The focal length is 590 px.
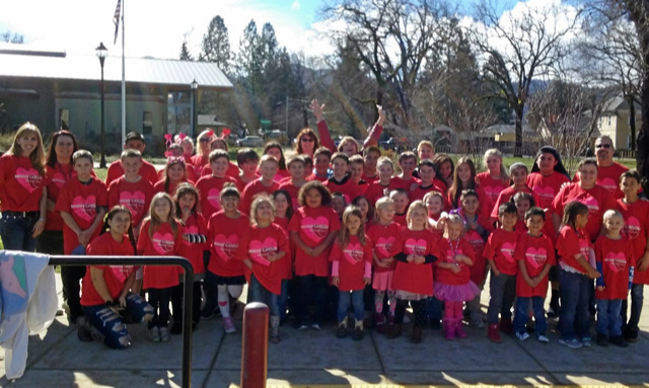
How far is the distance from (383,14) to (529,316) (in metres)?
35.8

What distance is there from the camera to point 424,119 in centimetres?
2612

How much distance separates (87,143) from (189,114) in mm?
10278

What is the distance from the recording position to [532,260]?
5355 millimetres

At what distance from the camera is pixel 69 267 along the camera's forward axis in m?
5.56

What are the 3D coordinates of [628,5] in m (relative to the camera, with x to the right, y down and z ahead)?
(7.50, -4.66, 14.64)

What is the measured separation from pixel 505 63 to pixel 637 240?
4094 centimetres

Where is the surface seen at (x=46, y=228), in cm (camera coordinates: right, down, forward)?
(-272, 34, 580)

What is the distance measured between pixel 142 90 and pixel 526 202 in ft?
115

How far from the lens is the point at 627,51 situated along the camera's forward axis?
59.4ft

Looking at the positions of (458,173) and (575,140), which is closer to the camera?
(458,173)

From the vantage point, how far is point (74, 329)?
558 centimetres

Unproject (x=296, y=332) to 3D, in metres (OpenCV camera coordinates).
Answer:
(-0.26, 1.30, 5.55)

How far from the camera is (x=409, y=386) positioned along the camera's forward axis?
14.1 ft

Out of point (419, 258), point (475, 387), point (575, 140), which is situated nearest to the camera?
point (475, 387)

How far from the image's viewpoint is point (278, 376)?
14.7 ft

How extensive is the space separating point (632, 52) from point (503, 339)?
15.0 metres

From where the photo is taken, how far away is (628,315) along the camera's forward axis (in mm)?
6371

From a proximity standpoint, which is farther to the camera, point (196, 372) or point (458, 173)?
point (458, 173)

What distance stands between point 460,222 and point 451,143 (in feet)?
55.1

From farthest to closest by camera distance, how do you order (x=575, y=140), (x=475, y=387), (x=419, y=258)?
(x=575, y=140)
(x=419, y=258)
(x=475, y=387)

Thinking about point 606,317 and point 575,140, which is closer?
point 606,317

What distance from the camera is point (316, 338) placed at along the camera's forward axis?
5.38m
